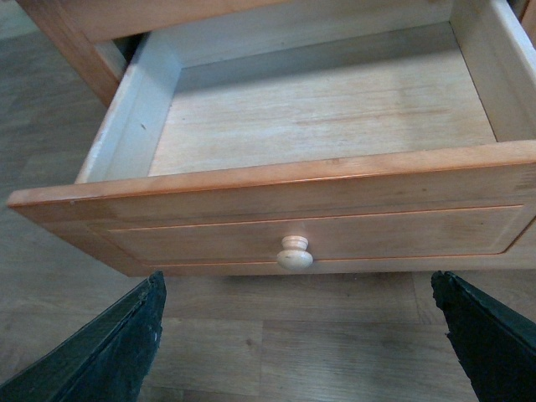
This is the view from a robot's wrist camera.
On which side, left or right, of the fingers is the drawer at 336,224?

To bring the tool in line with the drawer at 336,224, nudge it right.

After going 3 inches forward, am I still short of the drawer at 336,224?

Yes

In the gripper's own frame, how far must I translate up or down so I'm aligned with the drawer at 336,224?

The gripper's vertical error to the drawer at 336,224, expressed in its own frame, is 1.7 inches down.

